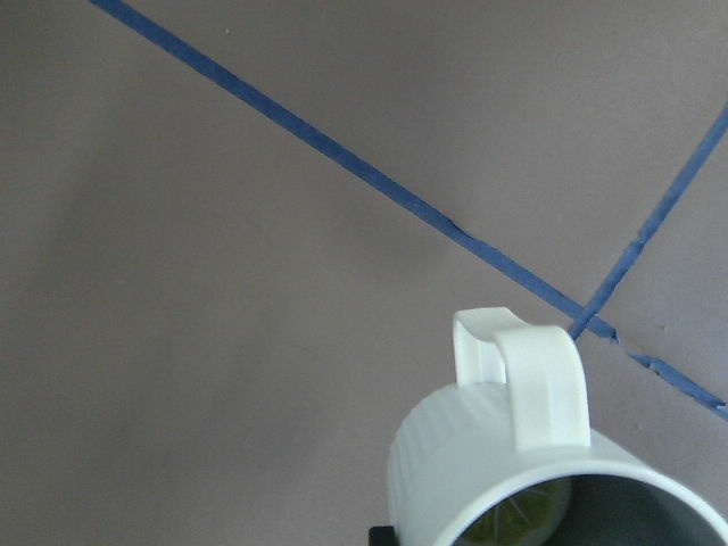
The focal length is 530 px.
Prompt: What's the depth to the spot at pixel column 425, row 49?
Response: ~30.7cm

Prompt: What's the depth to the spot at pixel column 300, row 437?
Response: ~34.5cm

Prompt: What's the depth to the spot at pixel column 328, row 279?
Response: ~32.7cm

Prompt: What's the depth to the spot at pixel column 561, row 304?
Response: ~34.0cm

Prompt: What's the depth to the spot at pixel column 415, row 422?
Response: ~13.8cm

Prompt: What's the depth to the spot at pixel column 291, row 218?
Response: ~31.9cm

